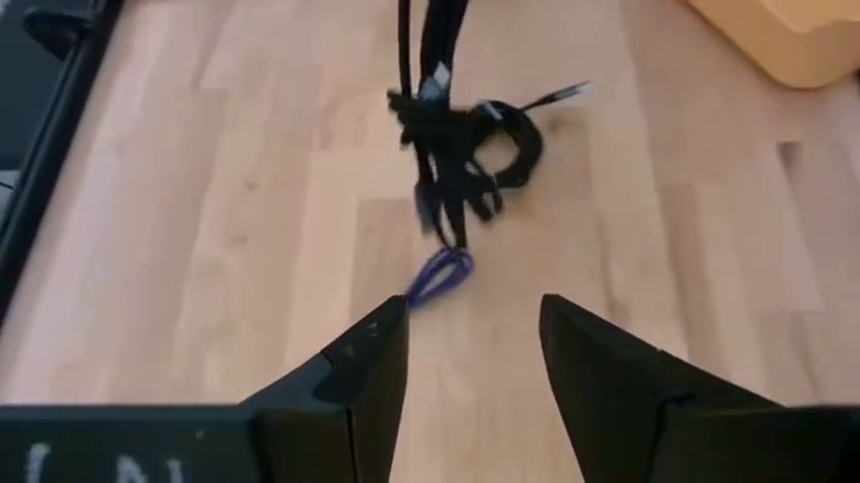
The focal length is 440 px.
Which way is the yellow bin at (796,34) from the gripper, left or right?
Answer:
right
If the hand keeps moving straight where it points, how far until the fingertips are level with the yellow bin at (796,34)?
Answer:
245 millimetres
